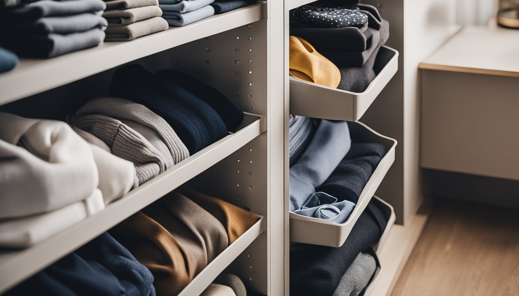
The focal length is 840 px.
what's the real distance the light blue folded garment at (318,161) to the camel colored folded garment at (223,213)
Around 1.7ft.
